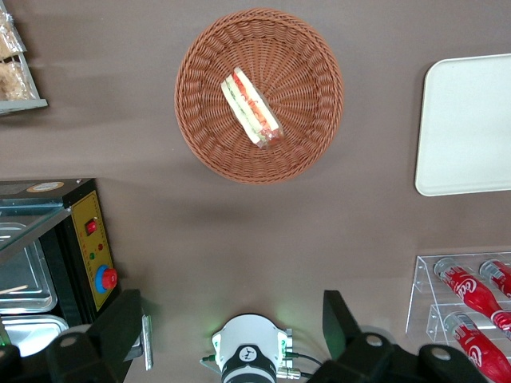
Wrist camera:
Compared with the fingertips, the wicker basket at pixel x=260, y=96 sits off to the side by 0.8 in right.
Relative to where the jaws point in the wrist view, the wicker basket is 6.2 in up.
